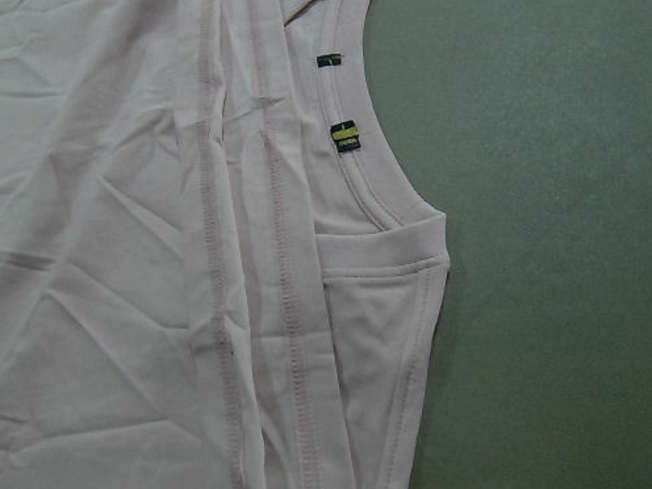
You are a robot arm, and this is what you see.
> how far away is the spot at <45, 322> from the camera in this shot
28.7 centimeters
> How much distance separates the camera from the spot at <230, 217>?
28.8 centimeters
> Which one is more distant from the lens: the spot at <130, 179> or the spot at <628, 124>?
the spot at <130, 179>
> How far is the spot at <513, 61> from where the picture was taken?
29.3 centimeters
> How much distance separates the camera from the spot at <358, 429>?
23.4 centimeters
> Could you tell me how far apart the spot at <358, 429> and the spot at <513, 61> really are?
18.6 centimeters
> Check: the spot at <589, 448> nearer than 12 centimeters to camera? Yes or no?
no
